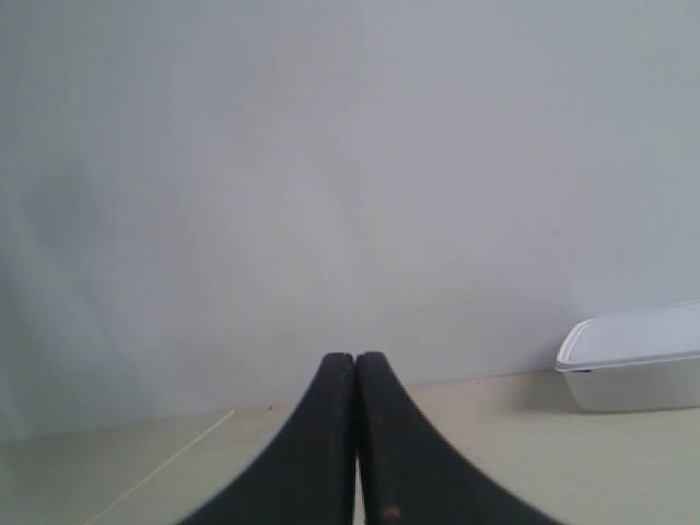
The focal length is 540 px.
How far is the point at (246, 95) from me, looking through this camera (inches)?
33.6

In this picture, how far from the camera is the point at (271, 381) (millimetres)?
1059

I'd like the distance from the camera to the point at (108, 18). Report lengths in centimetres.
93.0

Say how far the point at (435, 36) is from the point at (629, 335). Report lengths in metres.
0.431

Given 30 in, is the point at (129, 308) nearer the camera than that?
no

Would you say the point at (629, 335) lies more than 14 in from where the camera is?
yes

